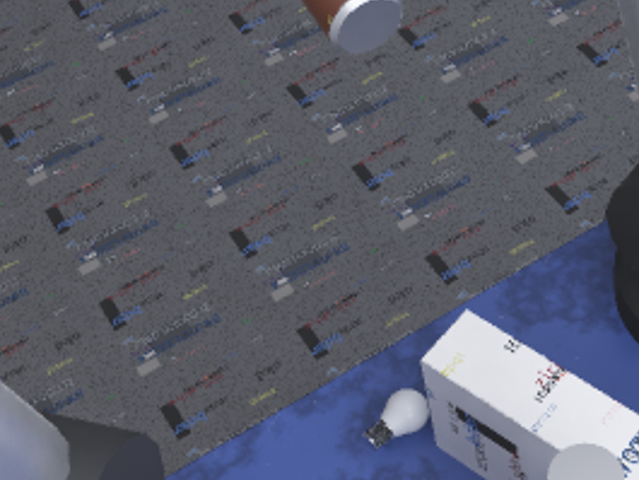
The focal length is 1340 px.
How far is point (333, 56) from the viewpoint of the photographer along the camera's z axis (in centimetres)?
227.8

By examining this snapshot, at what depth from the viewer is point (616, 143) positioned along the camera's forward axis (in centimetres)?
206.3

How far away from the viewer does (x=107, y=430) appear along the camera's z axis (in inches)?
25.05

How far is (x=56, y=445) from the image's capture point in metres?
0.60

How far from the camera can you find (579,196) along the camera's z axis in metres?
2.01

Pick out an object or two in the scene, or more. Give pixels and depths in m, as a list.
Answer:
- box [546,411]: 0.694 m
